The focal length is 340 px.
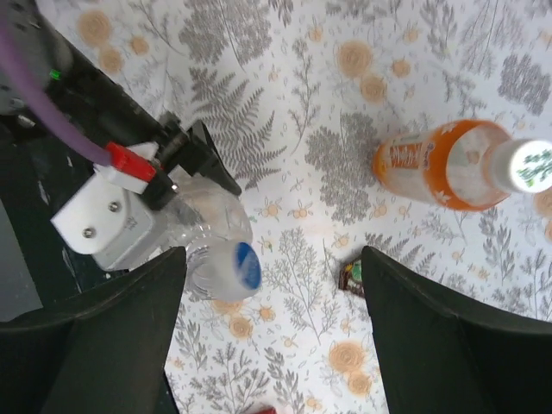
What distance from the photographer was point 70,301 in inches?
3.44

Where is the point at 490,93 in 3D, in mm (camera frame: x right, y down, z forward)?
(248, -136, 388)

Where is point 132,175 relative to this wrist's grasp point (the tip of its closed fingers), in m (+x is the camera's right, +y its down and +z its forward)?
(-0.064, -0.035, 0.004)

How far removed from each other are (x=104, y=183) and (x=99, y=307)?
0.108 meters

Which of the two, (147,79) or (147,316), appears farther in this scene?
(147,79)

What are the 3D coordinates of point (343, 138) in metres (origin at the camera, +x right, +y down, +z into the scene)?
(0.079, -0.085, 0.398)

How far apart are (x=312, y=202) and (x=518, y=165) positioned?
0.804 ft

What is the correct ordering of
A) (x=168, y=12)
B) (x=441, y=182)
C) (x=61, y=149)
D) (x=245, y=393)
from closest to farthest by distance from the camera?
(x=441, y=182)
(x=168, y=12)
(x=61, y=149)
(x=245, y=393)

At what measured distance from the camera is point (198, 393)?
1.462 ft

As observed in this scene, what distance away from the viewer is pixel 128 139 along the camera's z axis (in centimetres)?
22.3

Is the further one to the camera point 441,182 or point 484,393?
point 441,182

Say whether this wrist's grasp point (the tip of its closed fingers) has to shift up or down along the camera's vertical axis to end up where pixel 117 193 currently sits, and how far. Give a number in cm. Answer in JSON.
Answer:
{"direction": "up", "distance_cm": 2.8}

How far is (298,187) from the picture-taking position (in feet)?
1.335

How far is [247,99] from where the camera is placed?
1.296 feet

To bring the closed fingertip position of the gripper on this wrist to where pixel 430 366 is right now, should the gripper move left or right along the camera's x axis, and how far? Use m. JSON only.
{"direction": "right", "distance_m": 0.039}

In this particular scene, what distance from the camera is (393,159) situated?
13.46 inches

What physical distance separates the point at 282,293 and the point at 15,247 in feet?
1.132

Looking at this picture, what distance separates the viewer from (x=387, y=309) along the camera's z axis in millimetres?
113

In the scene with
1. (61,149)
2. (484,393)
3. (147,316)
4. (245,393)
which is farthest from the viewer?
(245,393)

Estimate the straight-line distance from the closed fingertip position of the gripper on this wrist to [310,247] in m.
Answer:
0.272

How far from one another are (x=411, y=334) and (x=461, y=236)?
0.369 meters

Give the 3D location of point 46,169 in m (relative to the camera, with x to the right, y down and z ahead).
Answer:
(-0.283, -0.051, 0.413)

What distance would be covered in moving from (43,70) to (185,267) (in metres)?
0.108

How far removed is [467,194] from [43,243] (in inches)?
18.46

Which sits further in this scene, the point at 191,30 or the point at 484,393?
the point at 191,30

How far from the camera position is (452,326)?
7.2cm

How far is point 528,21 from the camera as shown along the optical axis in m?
0.377
